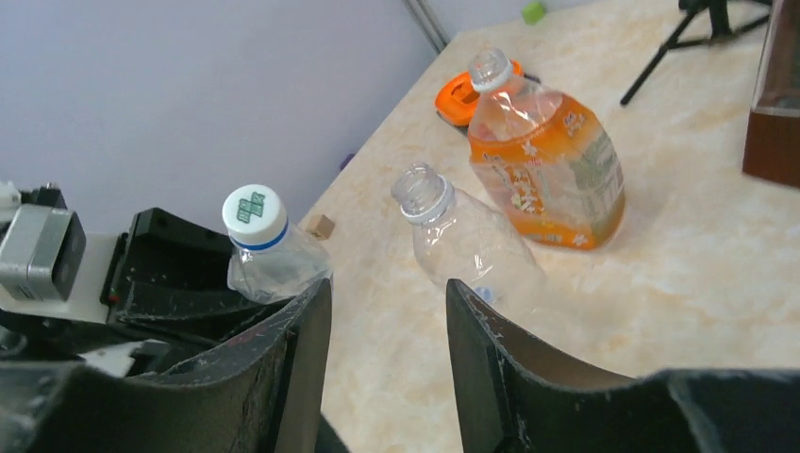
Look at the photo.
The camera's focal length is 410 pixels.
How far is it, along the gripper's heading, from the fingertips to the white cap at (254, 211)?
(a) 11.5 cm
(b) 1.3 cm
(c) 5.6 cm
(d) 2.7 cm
(c) 5.6 cm
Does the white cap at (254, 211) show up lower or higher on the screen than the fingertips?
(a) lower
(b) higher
(b) higher
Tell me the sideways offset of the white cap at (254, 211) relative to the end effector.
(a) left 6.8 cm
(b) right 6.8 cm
(a) left 6.8 cm
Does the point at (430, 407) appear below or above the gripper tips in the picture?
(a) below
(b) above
(a) below
